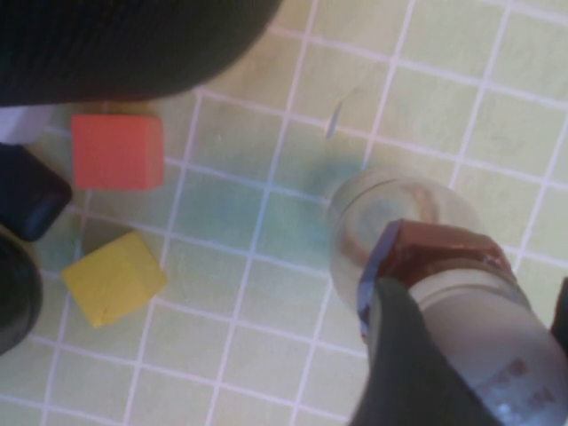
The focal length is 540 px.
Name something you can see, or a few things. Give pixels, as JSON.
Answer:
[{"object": "brown wrap", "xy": [435, 253]}]

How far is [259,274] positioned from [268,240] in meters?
0.022

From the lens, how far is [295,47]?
1.001ft

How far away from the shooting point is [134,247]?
0.294 m

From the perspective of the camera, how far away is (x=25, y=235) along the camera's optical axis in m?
0.288

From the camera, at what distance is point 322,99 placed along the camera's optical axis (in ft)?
1.015

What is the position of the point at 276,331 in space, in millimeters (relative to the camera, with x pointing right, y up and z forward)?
(-4, -66, 330)

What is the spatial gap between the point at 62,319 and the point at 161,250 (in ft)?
0.241

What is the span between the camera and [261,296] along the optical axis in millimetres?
328

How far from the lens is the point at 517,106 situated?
0.307 m

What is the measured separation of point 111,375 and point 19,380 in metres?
0.057

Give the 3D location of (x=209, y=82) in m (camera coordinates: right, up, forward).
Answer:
(-0.041, 0.080, 0.304)

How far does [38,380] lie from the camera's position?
33.4 cm

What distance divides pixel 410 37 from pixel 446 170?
0.078 m

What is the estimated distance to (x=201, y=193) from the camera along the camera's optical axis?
1.051 ft
